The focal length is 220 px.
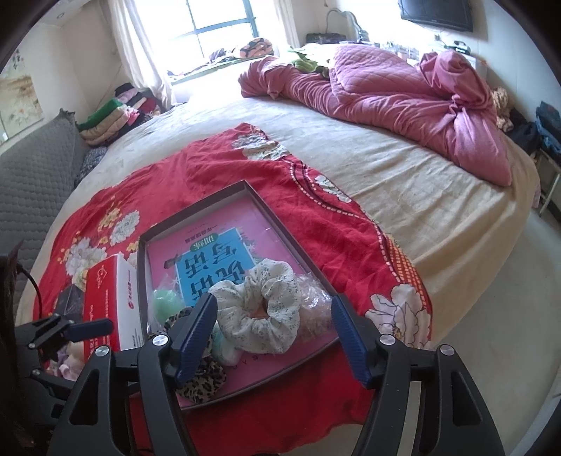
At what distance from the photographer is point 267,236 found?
31.9cm

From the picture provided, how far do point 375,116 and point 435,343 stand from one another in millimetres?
541

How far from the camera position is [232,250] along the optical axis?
0.314 meters

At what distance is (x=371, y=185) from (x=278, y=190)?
0.546ft

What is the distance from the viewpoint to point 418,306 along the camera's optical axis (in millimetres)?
206

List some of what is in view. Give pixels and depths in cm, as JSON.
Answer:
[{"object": "bed", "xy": [403, 196], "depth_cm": 32.1}, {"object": "pink quilt", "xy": [403, 101], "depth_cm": 42.8}, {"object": "red floral cloth", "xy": [322, 224], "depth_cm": 30.4}]

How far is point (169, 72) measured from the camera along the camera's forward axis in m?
2.076

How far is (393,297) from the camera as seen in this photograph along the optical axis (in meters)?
0.215

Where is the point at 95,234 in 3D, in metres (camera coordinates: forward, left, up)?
(0.458, 0.515, 0.016)

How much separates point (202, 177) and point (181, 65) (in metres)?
3.151

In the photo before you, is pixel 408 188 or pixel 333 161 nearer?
pixel 408 188

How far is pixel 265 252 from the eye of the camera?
11.82 inches

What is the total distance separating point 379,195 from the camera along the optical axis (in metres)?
0.331

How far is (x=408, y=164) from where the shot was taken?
37.4cm

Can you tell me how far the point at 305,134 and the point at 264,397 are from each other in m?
0.586

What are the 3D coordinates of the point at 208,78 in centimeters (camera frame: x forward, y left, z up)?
(208.7, 86.6, 205.0)

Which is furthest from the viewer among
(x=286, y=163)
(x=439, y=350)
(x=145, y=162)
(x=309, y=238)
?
(x=145, y=162)

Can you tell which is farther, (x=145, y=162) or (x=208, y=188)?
(x=145, y=162)
